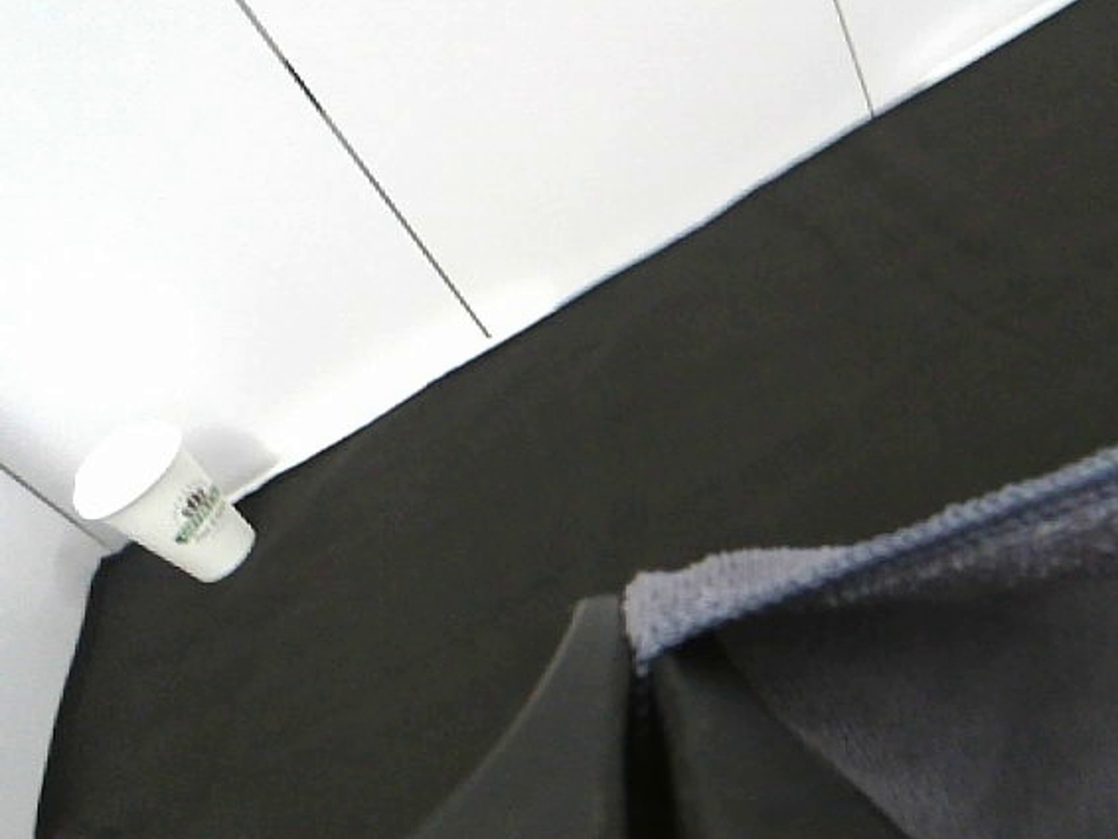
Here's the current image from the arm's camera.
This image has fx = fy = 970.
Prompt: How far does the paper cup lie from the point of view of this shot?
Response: about 75.3 centimetres

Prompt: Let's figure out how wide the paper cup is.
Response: about 8.2 centimetres

